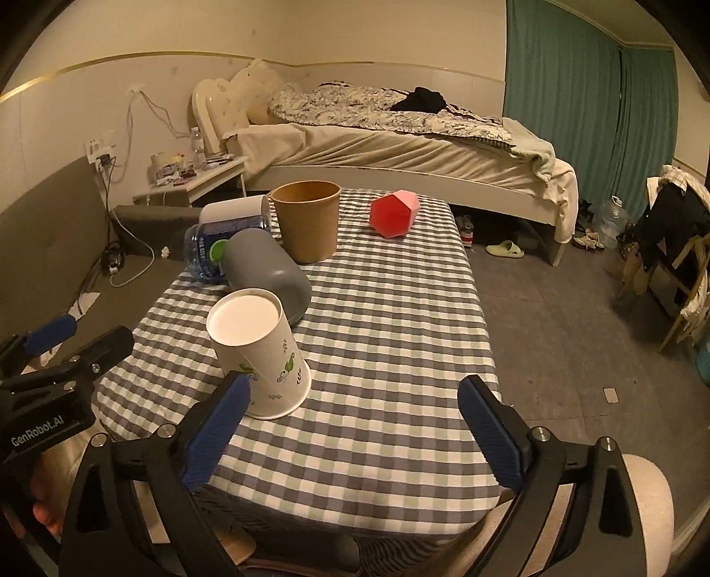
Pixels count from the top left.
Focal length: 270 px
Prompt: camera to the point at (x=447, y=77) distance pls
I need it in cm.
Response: 184 centimeters

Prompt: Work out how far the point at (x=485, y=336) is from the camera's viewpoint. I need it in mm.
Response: 256 millimeters

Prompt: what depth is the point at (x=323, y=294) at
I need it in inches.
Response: 12 inches

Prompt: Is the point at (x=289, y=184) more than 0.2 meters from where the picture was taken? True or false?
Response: true

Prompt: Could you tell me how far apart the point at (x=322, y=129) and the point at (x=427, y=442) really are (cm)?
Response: 139 centimeters

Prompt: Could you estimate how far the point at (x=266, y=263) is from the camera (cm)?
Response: 24 centimeters

